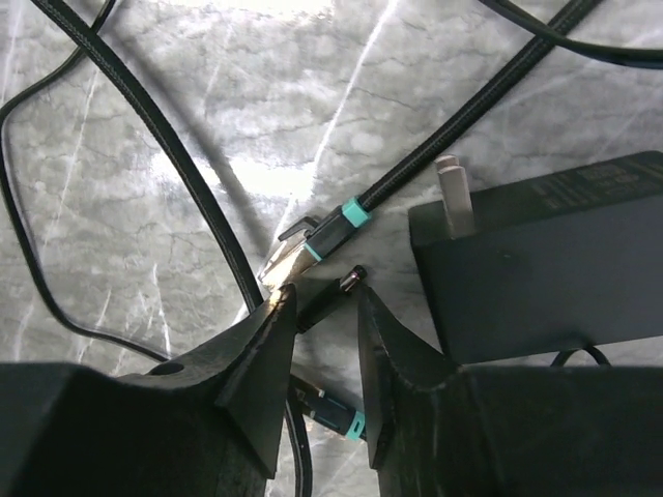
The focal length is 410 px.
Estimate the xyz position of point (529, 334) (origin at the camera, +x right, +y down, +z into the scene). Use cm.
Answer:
(5.3, 2.5, 11.4)

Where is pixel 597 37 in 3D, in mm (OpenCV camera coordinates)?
(70, -56, 109)

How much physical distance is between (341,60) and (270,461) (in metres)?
0.112

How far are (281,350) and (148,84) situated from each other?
9.5 cm

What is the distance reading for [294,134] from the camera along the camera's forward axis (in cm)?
13.1

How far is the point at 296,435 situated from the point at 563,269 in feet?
0.384

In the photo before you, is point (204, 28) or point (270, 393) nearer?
point (270, 393)

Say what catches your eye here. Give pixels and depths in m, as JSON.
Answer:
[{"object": "black power adapter", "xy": [549, 260], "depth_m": 0.104}, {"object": "plug", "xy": [329, 293], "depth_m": 0.148}]

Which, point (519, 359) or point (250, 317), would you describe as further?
point (519, 359)

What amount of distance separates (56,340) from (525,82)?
21.2cm

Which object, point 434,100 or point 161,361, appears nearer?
point 434,100

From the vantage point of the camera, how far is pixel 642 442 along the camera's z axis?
0.030 metres

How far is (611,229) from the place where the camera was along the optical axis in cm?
9.9

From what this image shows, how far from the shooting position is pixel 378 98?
123mm

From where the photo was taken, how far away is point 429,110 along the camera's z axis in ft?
0.401

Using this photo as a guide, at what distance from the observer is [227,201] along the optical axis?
143 mm

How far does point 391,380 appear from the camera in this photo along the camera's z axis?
0.218 feet

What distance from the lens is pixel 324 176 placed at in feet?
0.442
